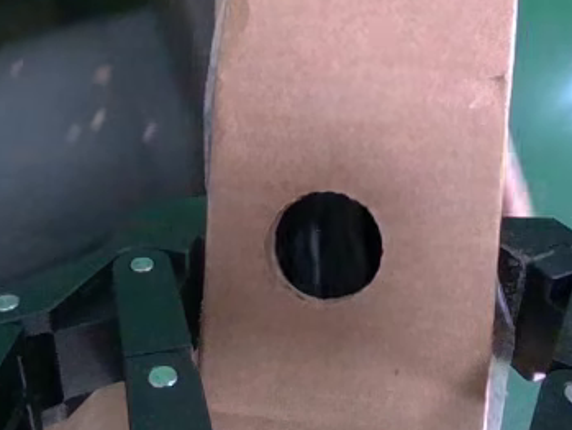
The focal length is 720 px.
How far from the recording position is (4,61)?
1.708ft

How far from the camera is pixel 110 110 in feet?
1.804

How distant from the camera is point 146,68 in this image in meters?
0.547

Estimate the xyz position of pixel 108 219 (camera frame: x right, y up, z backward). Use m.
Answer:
(-0.139, -0.003, -0.561)

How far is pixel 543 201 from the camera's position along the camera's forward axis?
660 millimetres

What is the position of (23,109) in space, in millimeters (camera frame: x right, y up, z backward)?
(-197, 80, -530)

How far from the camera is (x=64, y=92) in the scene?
0.537m

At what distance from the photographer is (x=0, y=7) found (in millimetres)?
510

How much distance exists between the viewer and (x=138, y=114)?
0.555 m

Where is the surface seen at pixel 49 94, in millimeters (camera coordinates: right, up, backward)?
(-179, 91, -534)

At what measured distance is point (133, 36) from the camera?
1.773ft

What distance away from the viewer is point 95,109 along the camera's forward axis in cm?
54.7
